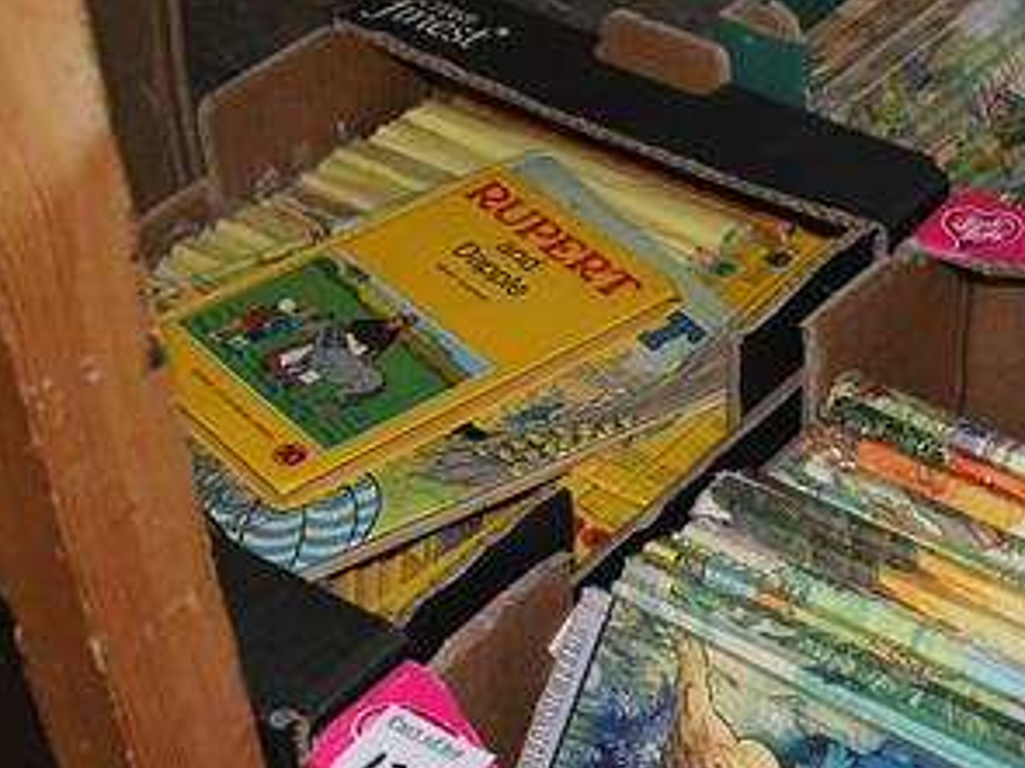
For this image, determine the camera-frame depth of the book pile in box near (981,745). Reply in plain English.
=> Along the camera's viewing axis, the book pile in box near (981,745) is 3.9 feet out.
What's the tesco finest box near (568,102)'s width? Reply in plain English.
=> Measured across, the tesco finest box near (568,102) comes to 0.9 feet.
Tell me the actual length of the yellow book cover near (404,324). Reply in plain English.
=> At full length, the yellow book cover near (404,324) measures close to 0.6 feet.
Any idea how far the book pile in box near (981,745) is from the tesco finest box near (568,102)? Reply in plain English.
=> The actual distance between the book pile in box near (981,745) and the tesco finest box near (568,102) is close to 1.2 feet.
